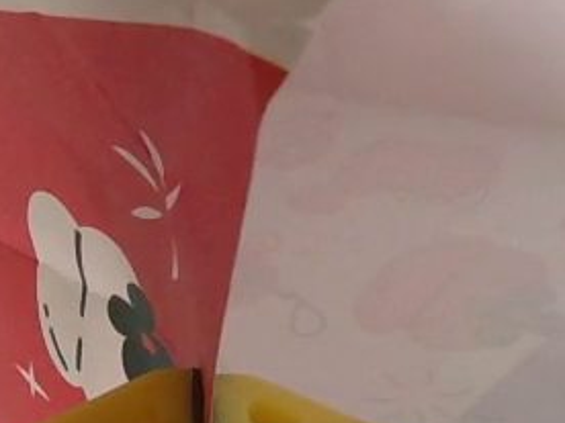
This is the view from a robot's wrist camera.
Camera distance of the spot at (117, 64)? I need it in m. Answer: 0.088 m
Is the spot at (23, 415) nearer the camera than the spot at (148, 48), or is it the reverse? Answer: The spot at (148, 48)
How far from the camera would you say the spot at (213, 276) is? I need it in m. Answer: 0.087 m
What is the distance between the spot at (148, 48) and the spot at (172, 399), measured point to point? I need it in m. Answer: 0.037 m
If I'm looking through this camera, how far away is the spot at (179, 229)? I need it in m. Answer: 0.091 m
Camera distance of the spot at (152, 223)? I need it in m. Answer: 0.096 m
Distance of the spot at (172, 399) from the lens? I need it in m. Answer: 0.085 m
